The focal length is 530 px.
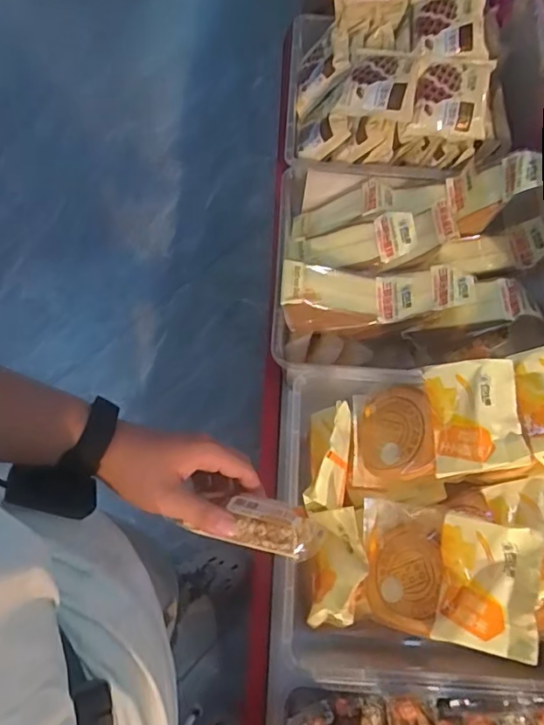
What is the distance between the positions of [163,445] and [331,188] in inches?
18.35

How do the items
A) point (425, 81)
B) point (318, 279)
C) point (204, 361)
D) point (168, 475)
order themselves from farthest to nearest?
point (204, 361) > point (425, 81) > point (318, 279) > point (168, 475)

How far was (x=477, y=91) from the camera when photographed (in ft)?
2.288

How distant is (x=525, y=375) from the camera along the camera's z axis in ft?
1.724

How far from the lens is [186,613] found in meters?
1.196

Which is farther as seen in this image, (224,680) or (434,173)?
(224,680)

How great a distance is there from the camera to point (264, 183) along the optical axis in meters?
1.610

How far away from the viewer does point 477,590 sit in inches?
17.97

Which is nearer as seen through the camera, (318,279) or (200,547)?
(318,279)

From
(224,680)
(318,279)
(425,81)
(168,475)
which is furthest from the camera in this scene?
(224,680)

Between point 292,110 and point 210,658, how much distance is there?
3.596 feet

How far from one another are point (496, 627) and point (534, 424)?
0.599 ft

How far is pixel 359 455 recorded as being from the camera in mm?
586

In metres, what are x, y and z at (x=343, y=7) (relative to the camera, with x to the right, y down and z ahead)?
(0.103, -0.514, 0.773)

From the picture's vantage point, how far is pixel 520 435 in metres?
0.494

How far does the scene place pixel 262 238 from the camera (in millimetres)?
1583

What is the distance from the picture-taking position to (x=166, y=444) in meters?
0.434

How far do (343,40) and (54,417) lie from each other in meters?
0.667

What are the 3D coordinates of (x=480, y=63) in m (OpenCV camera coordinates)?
(0.275, -0.395, 0.706)

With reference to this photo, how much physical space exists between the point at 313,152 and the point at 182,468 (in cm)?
49.0

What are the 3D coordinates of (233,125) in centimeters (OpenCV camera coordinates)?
(-12.7, -77.7, 174.9)

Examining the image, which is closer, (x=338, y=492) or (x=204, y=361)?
(x=338, y=492)
